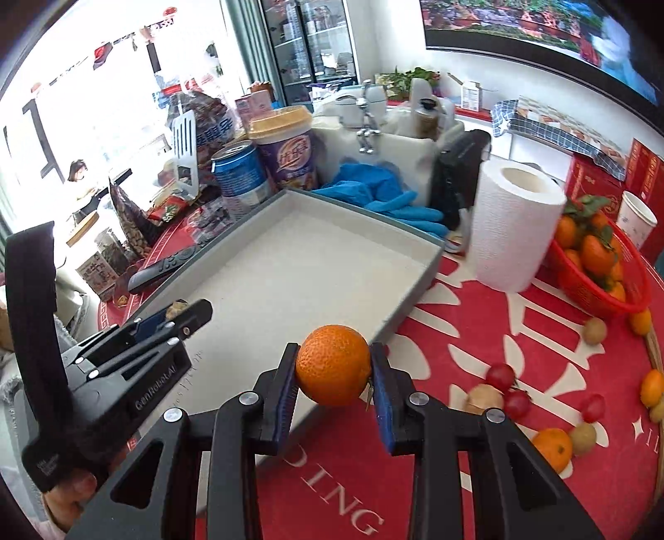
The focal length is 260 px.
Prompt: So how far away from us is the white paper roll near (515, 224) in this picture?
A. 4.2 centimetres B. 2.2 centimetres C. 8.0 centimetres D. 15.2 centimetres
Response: D

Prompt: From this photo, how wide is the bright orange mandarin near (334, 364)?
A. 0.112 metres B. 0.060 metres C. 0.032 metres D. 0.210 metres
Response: C

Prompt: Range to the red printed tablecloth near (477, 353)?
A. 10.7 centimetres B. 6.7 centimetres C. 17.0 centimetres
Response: C

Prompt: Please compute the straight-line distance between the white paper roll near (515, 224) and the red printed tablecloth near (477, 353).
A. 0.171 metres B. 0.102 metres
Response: B

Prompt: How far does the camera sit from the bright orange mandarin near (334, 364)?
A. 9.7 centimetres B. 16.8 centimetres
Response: A

